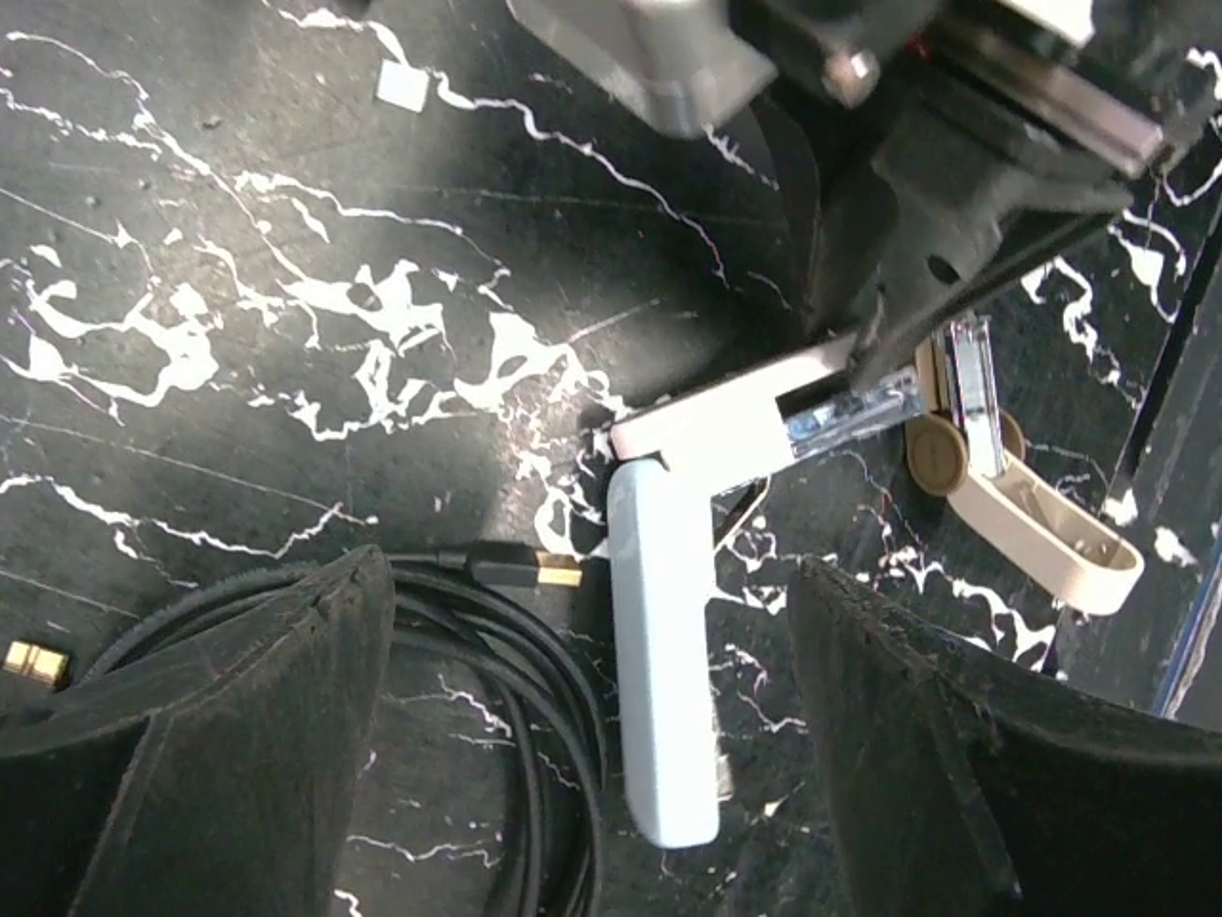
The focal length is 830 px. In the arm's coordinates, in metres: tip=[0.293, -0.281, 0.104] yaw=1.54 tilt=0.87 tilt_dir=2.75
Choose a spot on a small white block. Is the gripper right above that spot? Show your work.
Small white block: at (401, 86)
Where the gripper would land: (470, 506)
Gap right in the image: about -0.017 m
Gap up in the image: about 0.110 m
Image right, in the arm's axes = (cos(yaw), sin(yaw)) = (cos(1.54), sin(1.54)) = (0.031, 1.000)
Image up, in the arm's axes = (-sin(yaw), cos(yaw)) = (-1.000, 0.031)
Move = gap right * image right + gap up * image up = -0.017 * (0.031, 1.000) + 0.110 * (-1.000, 0.031) = (-0.111, -0.014) m
Goal = tip + move = (0.293, -0.281) + (-0.111, -0.014) = (0.182, -0.295) m
Distance to move = sqrt((-0.111)^2 + (-0.014)^2) = 0.112 m
Lined up (within 0.02 m)? 0.112 >= 0.02, so no
